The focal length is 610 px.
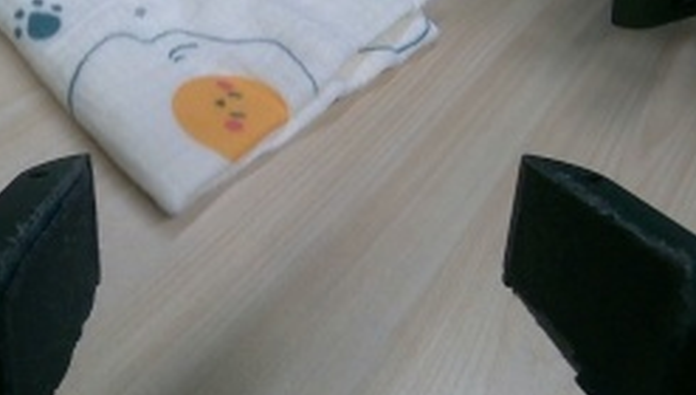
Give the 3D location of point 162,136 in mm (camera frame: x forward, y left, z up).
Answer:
(166, 52, 17)

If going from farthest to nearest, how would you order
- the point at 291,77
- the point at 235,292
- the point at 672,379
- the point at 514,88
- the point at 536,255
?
the point at 514,88
the point at 291,77
the point at 235,292
the point at 536,255
the point at 672,379

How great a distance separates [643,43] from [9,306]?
1.015 feet

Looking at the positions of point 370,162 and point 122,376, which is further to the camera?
point 370,162

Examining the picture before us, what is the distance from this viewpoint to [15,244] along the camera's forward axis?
0.220 ft

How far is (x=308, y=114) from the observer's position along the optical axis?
7.82 inches

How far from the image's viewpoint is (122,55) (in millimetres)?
173

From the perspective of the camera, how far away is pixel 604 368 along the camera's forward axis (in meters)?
0.086

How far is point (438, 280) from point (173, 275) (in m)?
0.079

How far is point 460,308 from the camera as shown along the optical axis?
7.45 inches

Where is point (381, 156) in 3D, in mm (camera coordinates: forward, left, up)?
(208, -10, 14)

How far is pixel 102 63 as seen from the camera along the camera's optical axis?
0.168 meters

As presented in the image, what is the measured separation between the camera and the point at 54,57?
16.5cm

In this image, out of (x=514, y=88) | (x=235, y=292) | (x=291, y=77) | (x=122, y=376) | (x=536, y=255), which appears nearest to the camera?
(x=536, y=255)

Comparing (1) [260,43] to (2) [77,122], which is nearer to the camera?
(2) [77,122]

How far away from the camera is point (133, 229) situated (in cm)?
16.1

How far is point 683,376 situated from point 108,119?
141 mm

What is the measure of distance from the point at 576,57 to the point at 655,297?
223mm

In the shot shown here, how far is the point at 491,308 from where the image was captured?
0.635 ft

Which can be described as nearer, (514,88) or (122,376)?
(122,376)

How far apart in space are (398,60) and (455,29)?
0.137 ft

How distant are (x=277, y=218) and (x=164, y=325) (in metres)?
0.046

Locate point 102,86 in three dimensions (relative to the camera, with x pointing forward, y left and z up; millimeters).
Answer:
(165, 70, 32)
